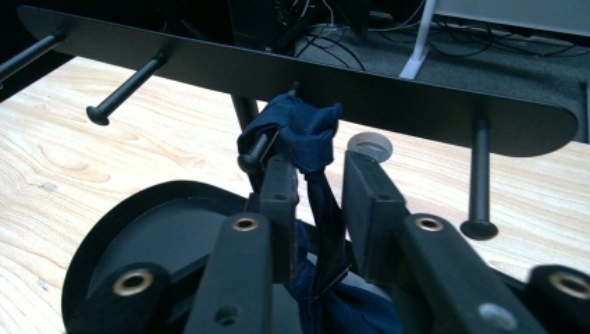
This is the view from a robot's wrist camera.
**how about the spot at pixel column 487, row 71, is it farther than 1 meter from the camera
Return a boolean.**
True

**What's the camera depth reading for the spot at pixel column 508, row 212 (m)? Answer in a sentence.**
The range from the camera to the spot at pixel column 508, row 212 is 0.272 meters.

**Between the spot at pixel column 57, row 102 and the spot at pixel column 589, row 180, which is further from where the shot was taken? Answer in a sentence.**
Of the two, the spot at pixel column 589, row 180 and the spot at pixel column 57, row 102, the farther is the spot at pixel column 57, row 102.

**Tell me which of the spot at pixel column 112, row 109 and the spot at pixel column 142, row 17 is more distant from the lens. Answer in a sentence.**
Comparing the spot at pixel column 112, row 109 with the spot at pixel column 142, row 17, the object at greater depth is the spot at pixel column 142, row 17.

